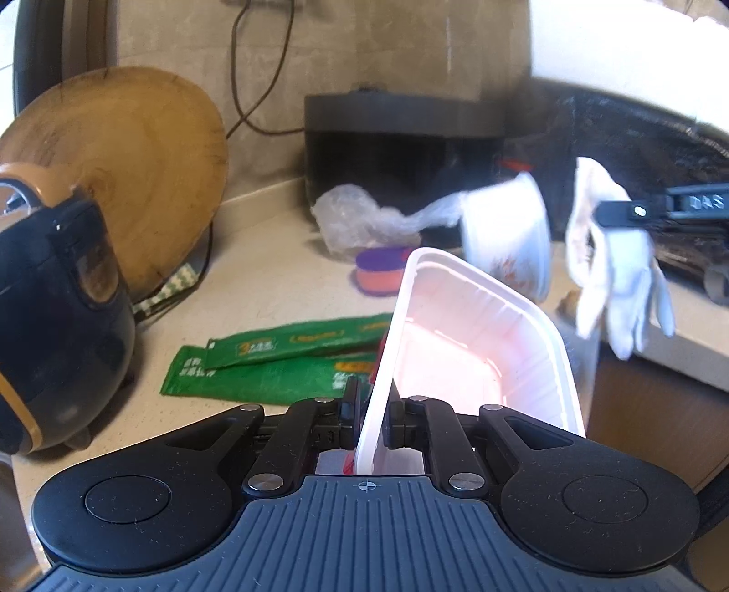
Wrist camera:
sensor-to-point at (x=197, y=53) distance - 40.0cm
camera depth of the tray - 22.3cm
